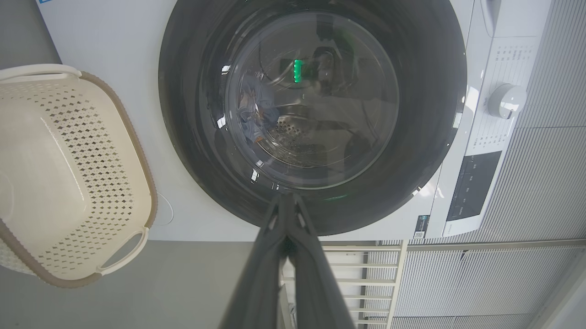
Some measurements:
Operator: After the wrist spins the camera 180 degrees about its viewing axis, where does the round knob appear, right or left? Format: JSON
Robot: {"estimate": "left"}
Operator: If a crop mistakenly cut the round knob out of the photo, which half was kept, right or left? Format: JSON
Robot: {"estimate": "left"}
